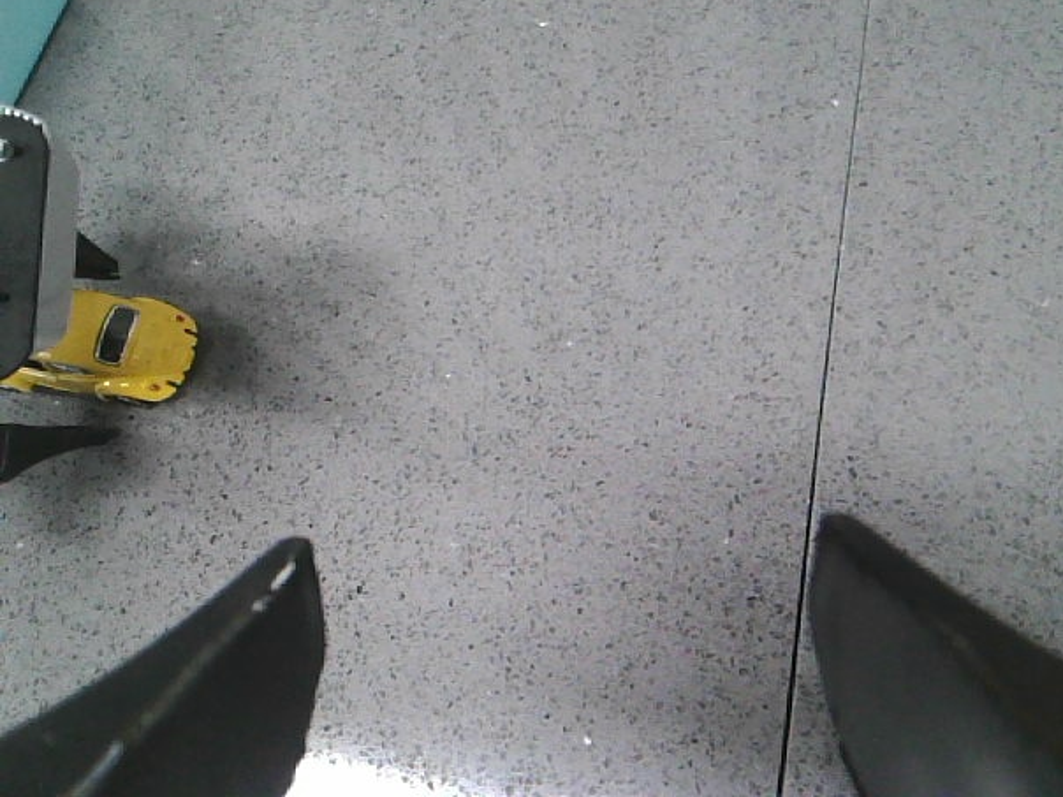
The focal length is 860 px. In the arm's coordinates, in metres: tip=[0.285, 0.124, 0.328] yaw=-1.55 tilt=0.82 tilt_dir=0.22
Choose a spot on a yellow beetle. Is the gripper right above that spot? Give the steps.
Yellow beetle: pixel (127, 349)
Where the gripper would land: (705, 698)
Gap right in the picture: about -0.225 m
Gap up in the picture: about 0.141 m
Picture right, in the arm's axes = (cos(yaw), sin(yaw)) = (cos(-1.55), sin(-1.55)) = (0.021, -1.000)
Picture up, in the arm's axes = (-sin(yaw), cos(yaw)) = (1.000, 0.021)
Move = gap right * picture right + gap up * picture up = -0.225 * (0.021, -1.000) + 0.141 * (1.000, 0.021) = (0.136, 0.228) m
Goal = tip + move = (0.285, 0.124) + (0.136, 0.228) = (0.421, 0.352) m
Length of the move = sqrt(0.136^2 + 0.228^2) = 0.265 m
Lined up (within 0.02 m)? 0.265 >= 0.02, so no
